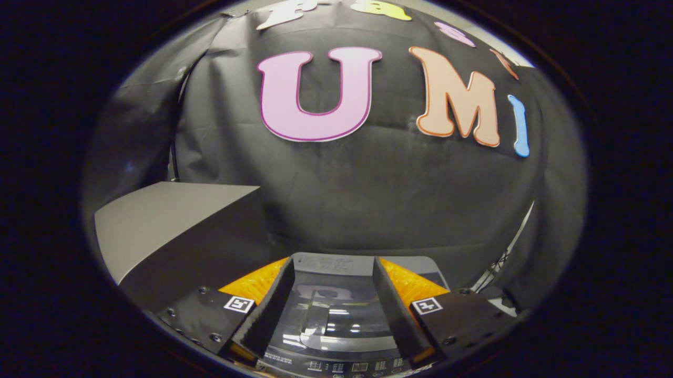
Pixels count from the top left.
Q: How much extra depth does pixel (x=261, y=143) have over pixel (x=399, y=91)?
A: 5.8 cm
Q: How much extra depth does pixel (x=329, y=209) have over pixel (x=401, y=284)?
A: 28.7 cm
Q: How much extra depth does pixel (x=249, y=181) have over pixel (x=402, y=78)?
A: 10.0 cm
Q: Please report the distance between the lens and pixel (x=211, y=115).
A: 29.9 cm
Q: Compute the norm of the vector from pixel (x=249, y=181) to pixel (x=261, y=143).
A: 10.7 cm
